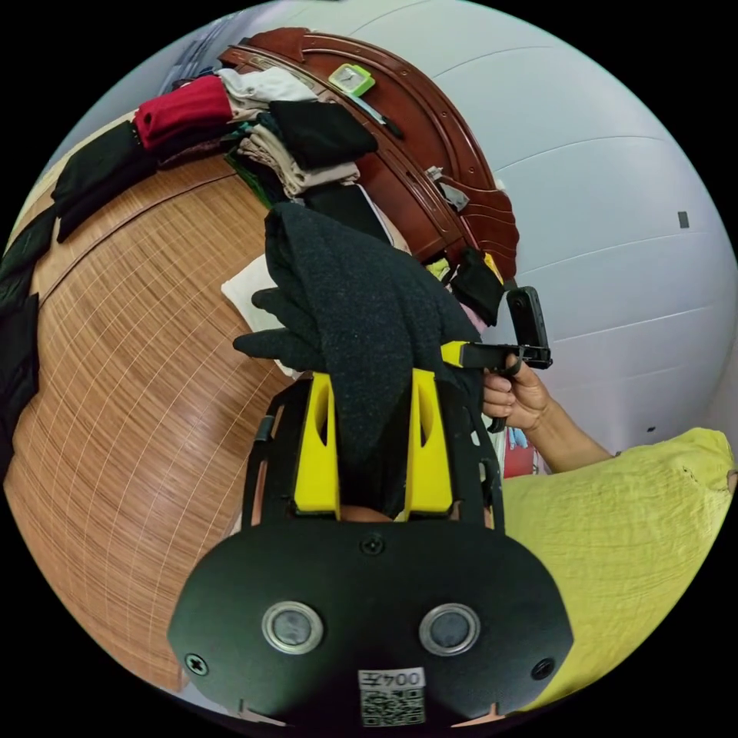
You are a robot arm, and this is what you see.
If I'm looking through this camera, how far away is the surface at (178, 420)?
(1) 9.1 inches (2) 5.6 inches (3) 23.7 inches (4) 14.7 inches
Answer: (4)
Along the viewing direction, how far away is the surface at (450, 245)?
(1) 24.8 inches (2) 56.2 inches (3) 16.5 inches (4) 37.4 inches
Answer: (4)
Tell me which of the surface at (425, 237) and the surface at (202, 250) is more distant from the lens.
(1) the surface at (202, 250) (2) the surface at (425, 237)
Answer: (2)
